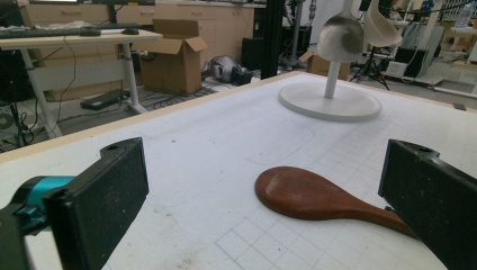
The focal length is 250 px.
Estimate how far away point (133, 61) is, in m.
2.395
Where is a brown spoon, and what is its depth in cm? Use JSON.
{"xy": [295, 192], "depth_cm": 24.5}
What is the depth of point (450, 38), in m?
3.964
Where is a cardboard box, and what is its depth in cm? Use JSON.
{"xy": [171, 66], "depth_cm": 224.9}
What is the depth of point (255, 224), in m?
0.225
